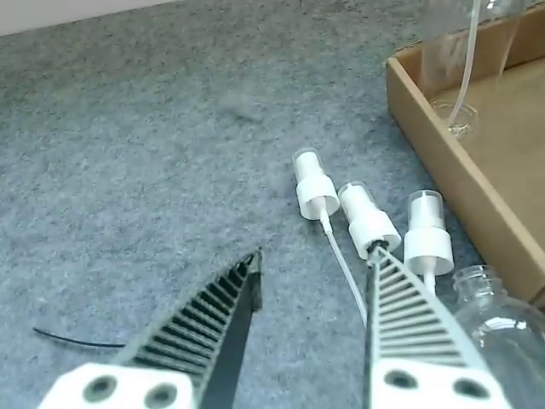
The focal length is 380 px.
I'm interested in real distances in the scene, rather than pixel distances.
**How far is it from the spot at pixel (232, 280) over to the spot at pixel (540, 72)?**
Just about 10.1 inches.

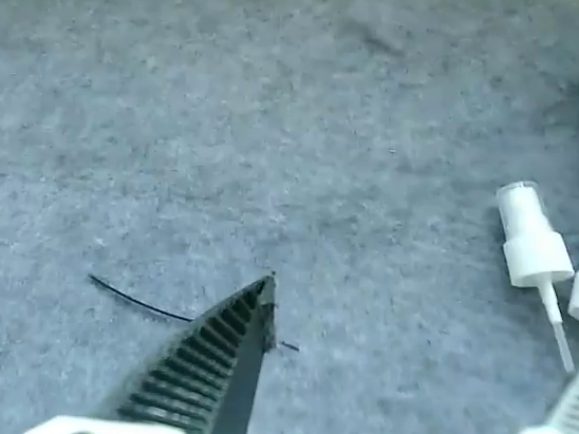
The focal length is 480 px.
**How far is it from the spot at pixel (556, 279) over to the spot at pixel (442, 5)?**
Just about 6.2 inches.

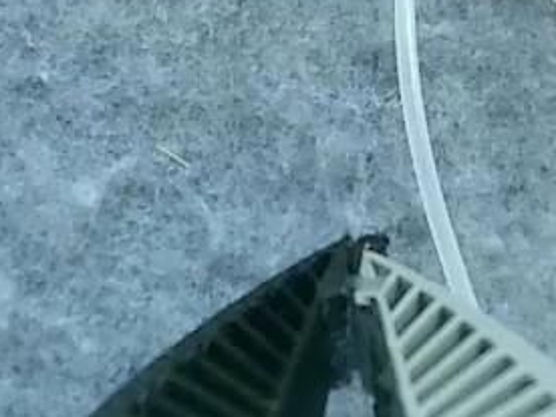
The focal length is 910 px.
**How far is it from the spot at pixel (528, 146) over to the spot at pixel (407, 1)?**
Just about 1.2 inches.

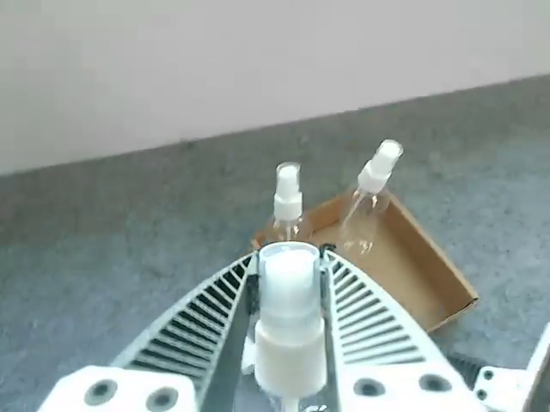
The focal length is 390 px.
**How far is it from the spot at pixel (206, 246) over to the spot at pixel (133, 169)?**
Just about 6.3 inches.

